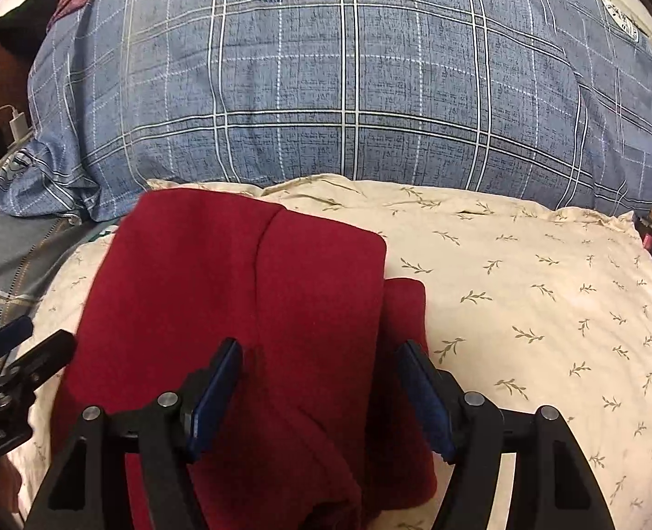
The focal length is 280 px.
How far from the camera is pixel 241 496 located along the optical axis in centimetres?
7.3

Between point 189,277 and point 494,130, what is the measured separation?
346 millimetres

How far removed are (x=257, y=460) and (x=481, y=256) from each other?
23.7 cm

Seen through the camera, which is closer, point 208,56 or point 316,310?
point 316,310

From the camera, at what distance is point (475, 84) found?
0.810 feet

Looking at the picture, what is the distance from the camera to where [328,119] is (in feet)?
0.933

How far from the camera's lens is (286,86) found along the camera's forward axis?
10.64 inches

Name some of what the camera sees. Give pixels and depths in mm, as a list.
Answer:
- folded dark red knit garment (238,302): 146 mm
- cream leaf-print pillow (543,302): 186 mm

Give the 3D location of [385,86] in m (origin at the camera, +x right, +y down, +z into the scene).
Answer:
(0.066, -0.196, 0.263)

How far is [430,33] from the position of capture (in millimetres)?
227

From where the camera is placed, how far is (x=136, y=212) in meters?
0.189

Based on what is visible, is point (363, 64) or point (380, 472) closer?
point (380, 472)

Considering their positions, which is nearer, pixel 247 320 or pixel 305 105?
pixel 247 320

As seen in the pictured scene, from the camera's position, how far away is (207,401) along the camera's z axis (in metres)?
0.074

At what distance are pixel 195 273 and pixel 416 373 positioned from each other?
133 millimetres

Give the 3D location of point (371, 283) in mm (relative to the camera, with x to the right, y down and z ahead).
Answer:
(24, 10, 146)

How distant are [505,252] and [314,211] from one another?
0.642 ft

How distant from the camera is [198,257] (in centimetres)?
16.6
